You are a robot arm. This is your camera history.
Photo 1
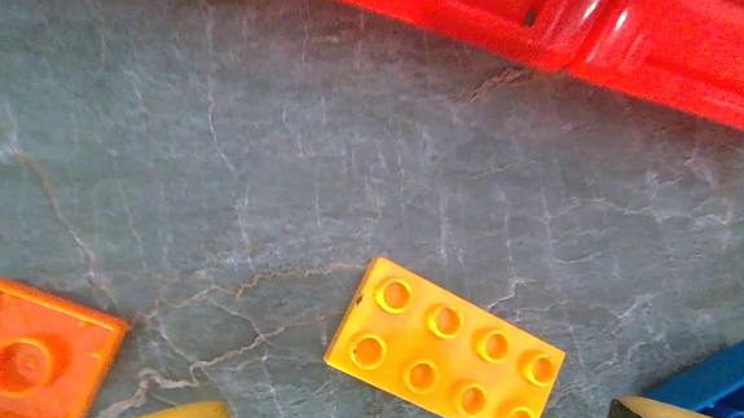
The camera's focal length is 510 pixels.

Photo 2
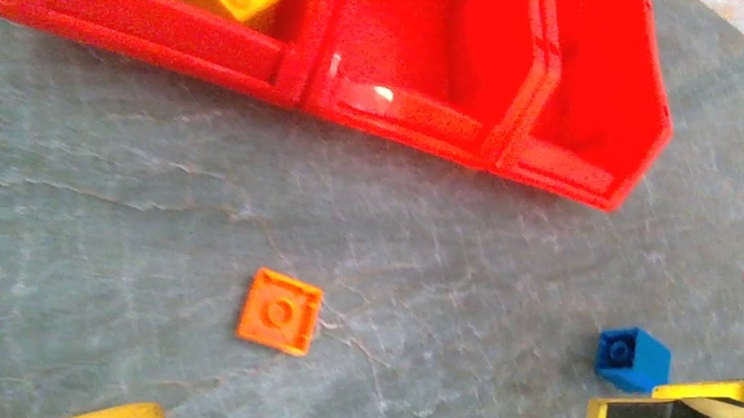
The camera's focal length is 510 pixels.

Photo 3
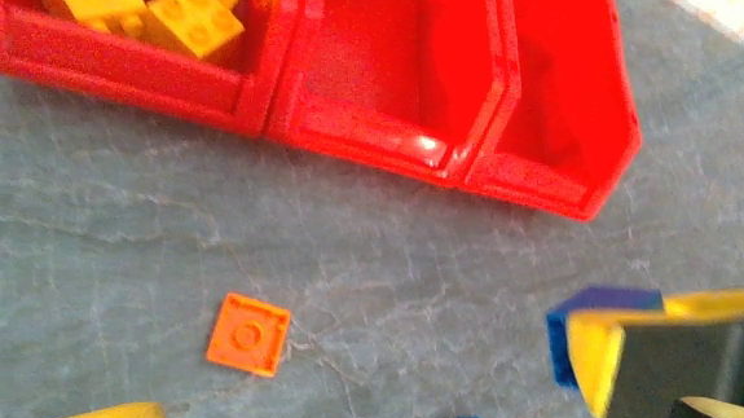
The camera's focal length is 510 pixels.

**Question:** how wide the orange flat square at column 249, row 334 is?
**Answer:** Around 34 mm across.

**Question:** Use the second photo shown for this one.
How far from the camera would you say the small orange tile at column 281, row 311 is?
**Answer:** Approximately 240 mm.

